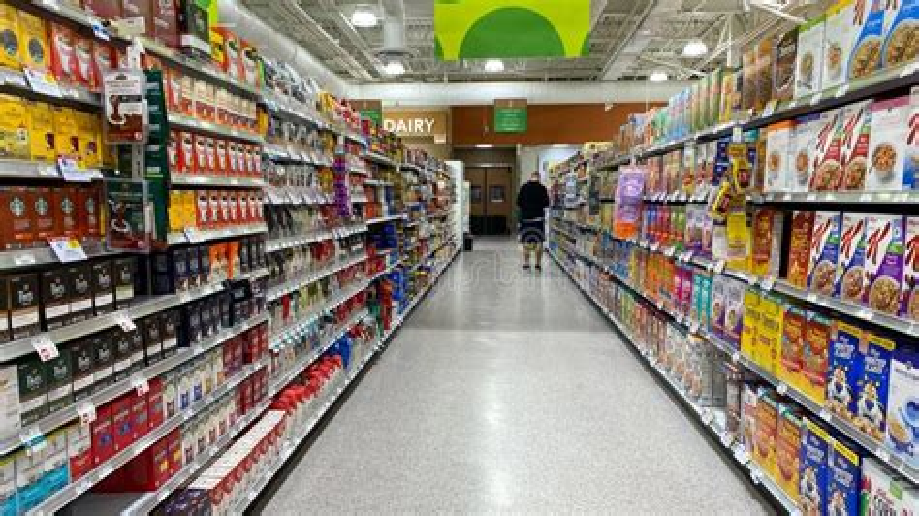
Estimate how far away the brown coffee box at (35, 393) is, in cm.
163.6
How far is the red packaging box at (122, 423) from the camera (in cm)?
201.4
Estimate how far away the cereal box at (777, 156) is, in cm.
275.8
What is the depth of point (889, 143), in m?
2.004
